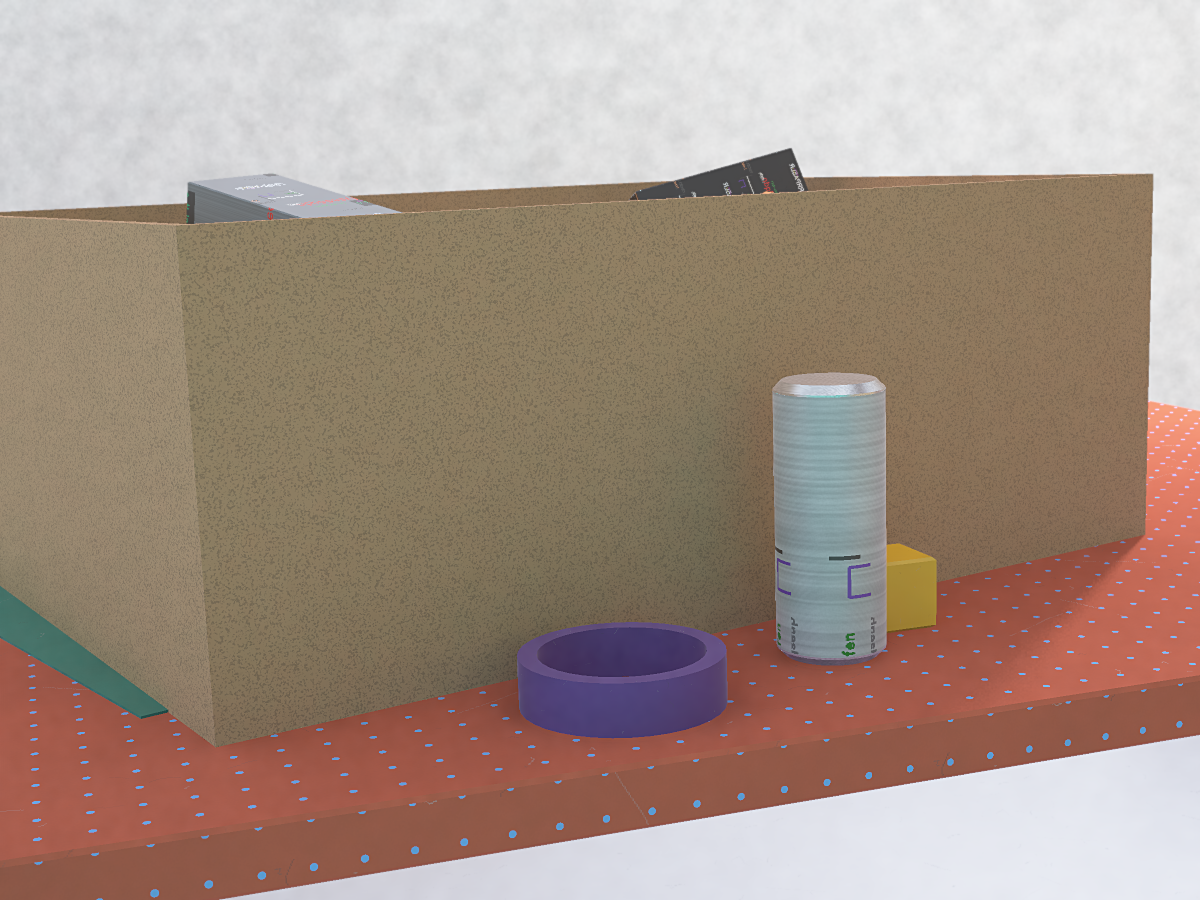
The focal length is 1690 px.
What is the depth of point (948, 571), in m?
0.949
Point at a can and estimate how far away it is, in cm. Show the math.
Position in the image: (830, 517)
Opposite edges: (828, 373), (830, 665)
Size in pixels = sqrt((830 - 828)^2 + (665 - 373)^2) = 292 px
True size: about 13.8 cm
Distance from the camera = focal length * true size / size in pixels = 1690 * 13.8 / 292 = 79.9 cm
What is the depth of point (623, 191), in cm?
126.6
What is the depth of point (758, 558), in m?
0.871
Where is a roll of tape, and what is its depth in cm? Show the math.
Position in the image: (622, 696)
Opposite edges: (518, 680), (726, 680)
Size in pixels = 726 - 518 = 208 px
True size: about 9.0 cm
Distance from the camera = focal length * true size / size in pixels = 1690 * 9.0 / 208 = 73.1 cm
